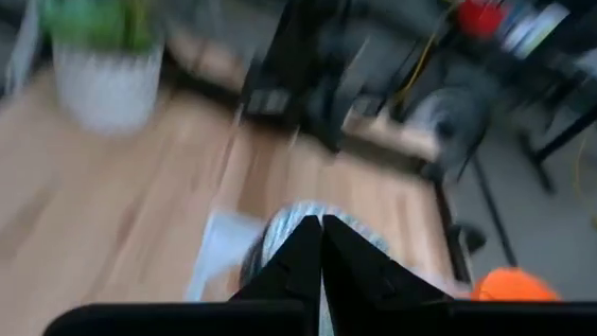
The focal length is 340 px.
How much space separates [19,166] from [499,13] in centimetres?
239.4

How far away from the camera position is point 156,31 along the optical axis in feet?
1.542

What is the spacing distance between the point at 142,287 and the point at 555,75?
2777 millimetres

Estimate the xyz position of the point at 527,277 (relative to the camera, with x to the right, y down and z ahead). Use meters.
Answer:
(0.214, 0.102, 0.322)

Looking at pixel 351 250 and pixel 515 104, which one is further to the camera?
pixel 515 104

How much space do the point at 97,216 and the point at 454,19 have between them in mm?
2418

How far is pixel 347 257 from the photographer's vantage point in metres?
0.075

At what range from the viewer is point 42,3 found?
394mm

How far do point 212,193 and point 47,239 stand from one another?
205mm

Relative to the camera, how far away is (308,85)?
410 millimetres

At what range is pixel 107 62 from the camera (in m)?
0.411

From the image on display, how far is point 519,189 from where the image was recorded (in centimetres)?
263.0

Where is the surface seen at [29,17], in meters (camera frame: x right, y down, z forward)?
(-0.389, -0.217, 0.478)

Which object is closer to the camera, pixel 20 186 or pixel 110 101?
pixel 20 186

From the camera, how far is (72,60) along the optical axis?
15.93 inches

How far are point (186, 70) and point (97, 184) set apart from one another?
264 millimetres

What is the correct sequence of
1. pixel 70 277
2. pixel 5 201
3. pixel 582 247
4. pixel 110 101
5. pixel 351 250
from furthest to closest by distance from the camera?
1. pixel 582 247
2. pixel 110 101
3. pixel 5 201
4. pixel 70 277
5. pixel 351 250

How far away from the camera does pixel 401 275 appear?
6.7 centimetres

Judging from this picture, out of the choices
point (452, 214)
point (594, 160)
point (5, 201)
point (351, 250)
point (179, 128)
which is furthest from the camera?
point (594, 160)

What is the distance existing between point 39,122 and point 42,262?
0.708 feet

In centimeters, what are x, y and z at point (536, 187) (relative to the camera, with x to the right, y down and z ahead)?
(189.5, 15.3, 275.7)

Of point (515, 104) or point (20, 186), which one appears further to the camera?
point (515, 104)

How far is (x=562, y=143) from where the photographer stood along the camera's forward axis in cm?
300.5
